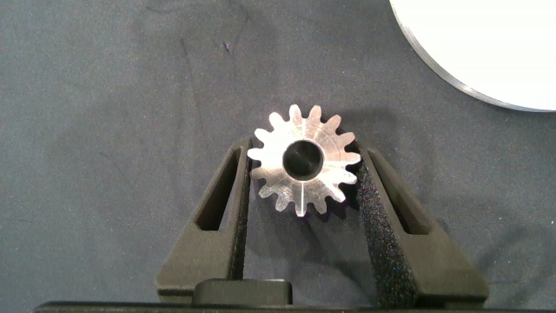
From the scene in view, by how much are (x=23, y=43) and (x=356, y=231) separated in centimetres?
18.9

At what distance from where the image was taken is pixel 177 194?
0.452 feet

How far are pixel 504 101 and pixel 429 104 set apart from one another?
0.028 meters

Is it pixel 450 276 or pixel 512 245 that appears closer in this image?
pixel 450 276

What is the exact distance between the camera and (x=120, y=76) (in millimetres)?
138

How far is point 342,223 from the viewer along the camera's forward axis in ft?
0.428

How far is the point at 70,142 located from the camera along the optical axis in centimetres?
14.2

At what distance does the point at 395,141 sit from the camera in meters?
0.127

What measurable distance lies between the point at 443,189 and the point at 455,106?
37mm

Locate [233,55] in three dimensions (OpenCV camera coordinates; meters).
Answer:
(-0.021, -0.047, 0.132)

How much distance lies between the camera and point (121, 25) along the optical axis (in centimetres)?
13.7

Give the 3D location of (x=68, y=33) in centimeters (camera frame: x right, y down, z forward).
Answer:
(-10.5, -6.1, 13.9)

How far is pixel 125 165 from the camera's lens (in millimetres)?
140

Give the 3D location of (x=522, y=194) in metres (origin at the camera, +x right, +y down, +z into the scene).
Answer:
(0.108, 0.017, 0.123)

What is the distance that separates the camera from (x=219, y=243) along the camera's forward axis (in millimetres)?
72

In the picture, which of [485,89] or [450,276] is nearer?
[450,276]

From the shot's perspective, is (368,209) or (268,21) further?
(268,21)

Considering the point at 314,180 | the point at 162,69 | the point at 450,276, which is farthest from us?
the point at 162,69

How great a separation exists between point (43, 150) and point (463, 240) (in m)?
0.209

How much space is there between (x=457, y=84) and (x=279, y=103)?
0.255 ft

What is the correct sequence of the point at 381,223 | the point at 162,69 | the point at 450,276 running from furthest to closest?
the point at 162,69 > the point at 381,223 > the point at 450,276

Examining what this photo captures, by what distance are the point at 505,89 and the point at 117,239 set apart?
191 mm

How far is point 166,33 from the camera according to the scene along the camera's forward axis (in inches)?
5.31
